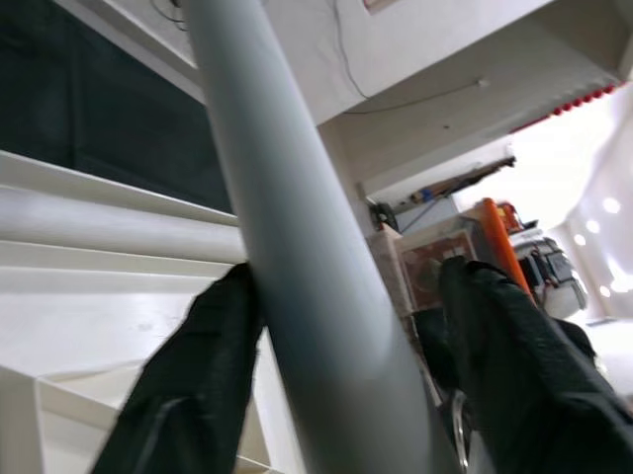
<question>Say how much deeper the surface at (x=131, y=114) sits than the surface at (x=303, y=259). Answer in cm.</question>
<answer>29.0 centimeters</answer>
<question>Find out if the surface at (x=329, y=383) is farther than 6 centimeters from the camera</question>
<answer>Yes</answer>
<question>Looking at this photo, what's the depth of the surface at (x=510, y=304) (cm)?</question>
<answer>7.4 centimeters</answer>
